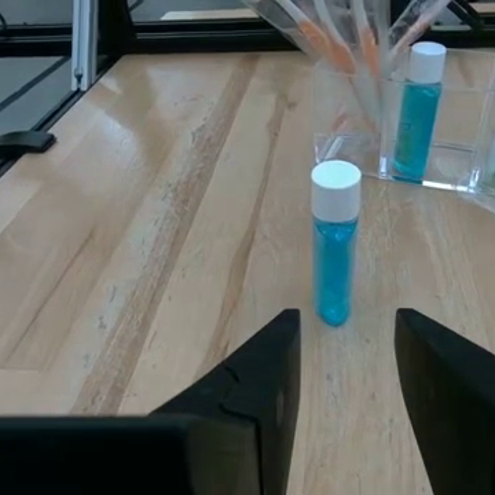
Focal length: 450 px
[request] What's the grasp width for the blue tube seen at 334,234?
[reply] Roughly 1.8 cm.
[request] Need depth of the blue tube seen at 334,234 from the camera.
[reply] The camera is 20.1 cm from the blue tube seen at 334,234.
